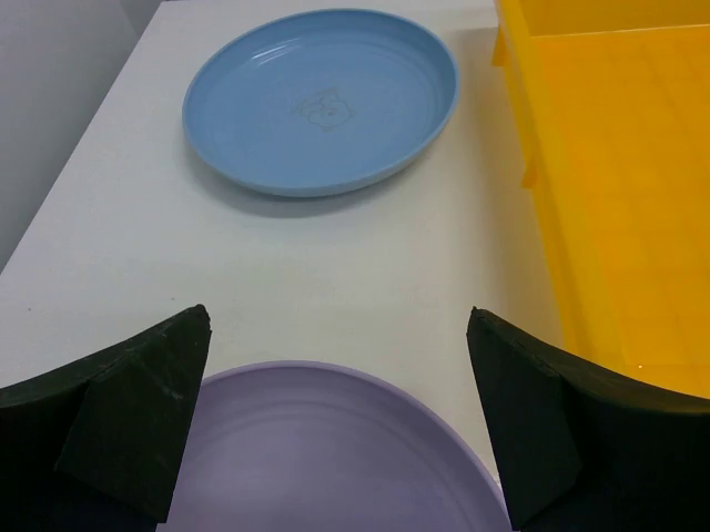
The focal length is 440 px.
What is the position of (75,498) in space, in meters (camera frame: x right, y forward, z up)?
(-0.051, 0.078, -0.042)

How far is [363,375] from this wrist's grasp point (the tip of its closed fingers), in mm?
67

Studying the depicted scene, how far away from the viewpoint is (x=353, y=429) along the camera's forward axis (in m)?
0.208

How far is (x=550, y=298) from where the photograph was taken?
9.27 inches

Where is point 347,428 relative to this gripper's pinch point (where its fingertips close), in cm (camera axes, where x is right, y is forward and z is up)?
(0.1, 6.0, -6.0)

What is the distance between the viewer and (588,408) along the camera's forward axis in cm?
7.3

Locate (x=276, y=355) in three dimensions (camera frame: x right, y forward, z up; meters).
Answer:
(-0.044, 0.234, -0.048)

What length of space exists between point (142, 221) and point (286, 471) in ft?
0.641

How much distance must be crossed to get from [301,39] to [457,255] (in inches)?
9.95

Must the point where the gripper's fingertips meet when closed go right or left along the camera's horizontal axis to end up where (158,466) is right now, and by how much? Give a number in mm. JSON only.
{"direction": "left", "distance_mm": 45}

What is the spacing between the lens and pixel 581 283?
0.179 meters

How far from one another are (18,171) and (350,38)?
32.0 cm

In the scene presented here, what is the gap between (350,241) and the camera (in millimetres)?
270

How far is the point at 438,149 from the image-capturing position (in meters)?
0.305

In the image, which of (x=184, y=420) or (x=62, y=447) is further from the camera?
(x=184, y=420)

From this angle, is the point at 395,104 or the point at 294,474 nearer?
the point at 294,474

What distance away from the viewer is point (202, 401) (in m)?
0.220

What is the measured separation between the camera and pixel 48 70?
1.372ft

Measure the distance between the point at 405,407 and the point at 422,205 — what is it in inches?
5.23

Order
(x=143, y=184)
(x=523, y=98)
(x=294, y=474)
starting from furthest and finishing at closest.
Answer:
(x=143, y=184) → (x=523, y=98) → (x=294, y=474)

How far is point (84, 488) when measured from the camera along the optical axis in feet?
0.264

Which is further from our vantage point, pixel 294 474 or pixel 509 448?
pixel 294 474

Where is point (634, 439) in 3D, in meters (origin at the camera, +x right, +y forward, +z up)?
(0.039, 0.061, -0.025)

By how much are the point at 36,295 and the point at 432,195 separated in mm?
259

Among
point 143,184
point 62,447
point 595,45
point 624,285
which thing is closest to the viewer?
point 62,447

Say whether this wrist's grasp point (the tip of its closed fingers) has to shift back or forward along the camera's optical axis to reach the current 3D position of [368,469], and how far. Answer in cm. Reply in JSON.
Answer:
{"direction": "forward", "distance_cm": 4.9}

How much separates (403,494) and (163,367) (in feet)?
0.420
